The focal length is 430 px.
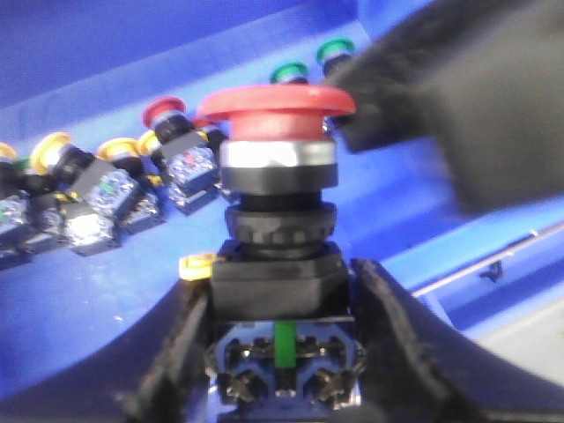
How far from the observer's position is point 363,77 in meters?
0.12

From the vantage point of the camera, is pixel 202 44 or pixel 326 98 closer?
pixel 326 98

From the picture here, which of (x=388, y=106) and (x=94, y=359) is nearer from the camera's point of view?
(x=94, y=359)

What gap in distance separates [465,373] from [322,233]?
4.2 centimetres

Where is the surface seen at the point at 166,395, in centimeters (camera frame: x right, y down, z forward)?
(-1.8, 3.2, 6.9)

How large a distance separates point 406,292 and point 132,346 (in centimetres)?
5.6

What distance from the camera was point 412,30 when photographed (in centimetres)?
11.7

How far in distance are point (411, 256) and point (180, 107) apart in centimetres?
24.0

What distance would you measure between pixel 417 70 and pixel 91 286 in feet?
1.08

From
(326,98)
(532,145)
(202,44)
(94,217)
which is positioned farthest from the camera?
(202,44)

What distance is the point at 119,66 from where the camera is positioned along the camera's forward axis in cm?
43.4

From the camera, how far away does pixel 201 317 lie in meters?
0.09

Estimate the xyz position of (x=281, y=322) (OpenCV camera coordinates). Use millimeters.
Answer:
(0, 28, 93)

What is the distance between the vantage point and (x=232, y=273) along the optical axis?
9.4 centimetres

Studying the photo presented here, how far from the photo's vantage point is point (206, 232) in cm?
37.6

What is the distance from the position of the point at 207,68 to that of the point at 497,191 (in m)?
0.41

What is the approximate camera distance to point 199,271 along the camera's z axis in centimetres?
9.9

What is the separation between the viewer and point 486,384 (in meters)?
0.06

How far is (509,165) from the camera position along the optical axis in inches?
2.49

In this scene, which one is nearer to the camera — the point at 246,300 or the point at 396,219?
the point at 246,300

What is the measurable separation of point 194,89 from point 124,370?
1.288 ft

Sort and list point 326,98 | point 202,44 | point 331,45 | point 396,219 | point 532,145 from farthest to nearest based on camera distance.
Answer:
point 202,44, point 331,45, point 396,219, point 326,98, point 532,145

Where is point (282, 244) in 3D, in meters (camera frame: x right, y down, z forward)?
(0.000, 0.011, 0.093)
